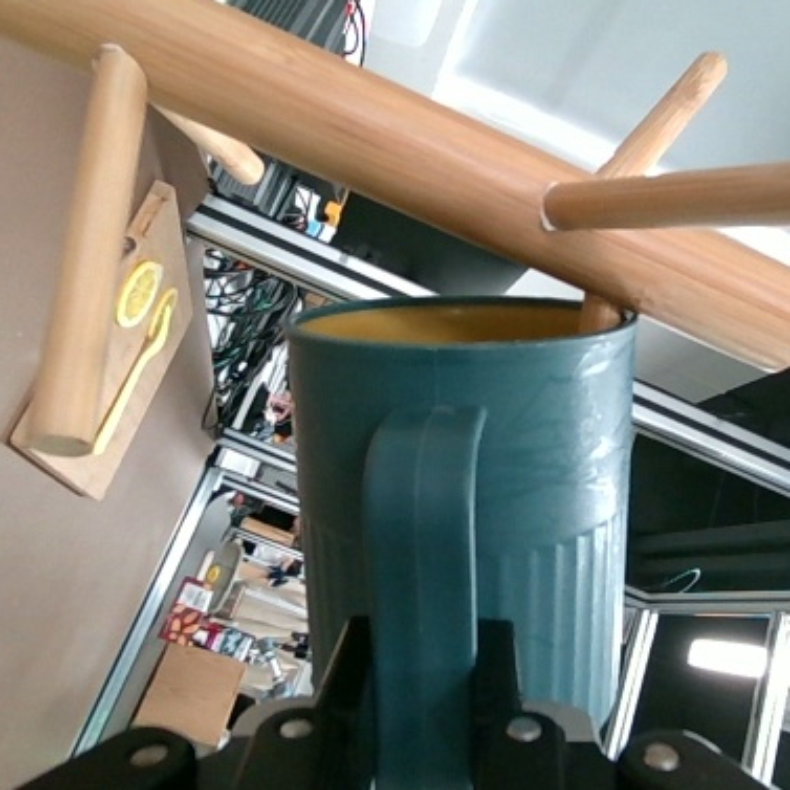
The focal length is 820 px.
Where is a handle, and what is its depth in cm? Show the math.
Pixel: (424, 451)
Edge pixels: (371, 610), (476, 614)
Span in the image = sqrt((476 - 371)^2 + (614 - 610)^2) = 105 px
True span ≈ 1.7 cm
Distance = focal length * true span / span in the image = 820 * 1.7 / 105 = 13.3 cm
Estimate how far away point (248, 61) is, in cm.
15.7
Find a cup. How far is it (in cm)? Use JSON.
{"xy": [462, 426], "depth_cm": 13.0}
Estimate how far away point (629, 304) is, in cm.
18.1
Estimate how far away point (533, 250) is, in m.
0.173
